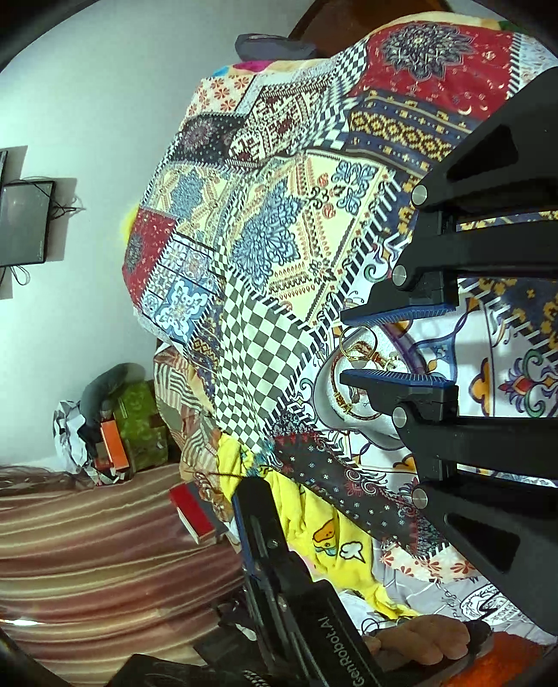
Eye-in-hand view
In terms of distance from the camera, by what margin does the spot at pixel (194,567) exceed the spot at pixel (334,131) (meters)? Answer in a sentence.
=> Depth difference is 0.933 m.
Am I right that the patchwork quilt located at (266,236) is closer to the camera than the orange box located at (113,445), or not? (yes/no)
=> Yes.
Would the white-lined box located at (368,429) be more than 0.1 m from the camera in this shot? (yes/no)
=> Yes.
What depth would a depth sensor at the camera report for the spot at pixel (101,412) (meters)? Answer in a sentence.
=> The spot at pixel (101,412) sits about 1.231 m away.
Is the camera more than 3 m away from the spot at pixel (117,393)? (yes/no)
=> No.
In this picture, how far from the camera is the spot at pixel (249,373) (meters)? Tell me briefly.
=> Roughly 0.297 m from the viewpoint.
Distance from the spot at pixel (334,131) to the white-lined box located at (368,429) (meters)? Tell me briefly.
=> Somewhere around 0.294 m.
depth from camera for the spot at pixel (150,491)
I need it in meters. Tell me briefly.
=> 1.412 m or so.
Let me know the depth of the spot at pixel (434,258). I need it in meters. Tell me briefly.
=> 0.060 m or so.
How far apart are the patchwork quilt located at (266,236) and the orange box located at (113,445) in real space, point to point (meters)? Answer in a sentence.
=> My estimate is 1.443 m.
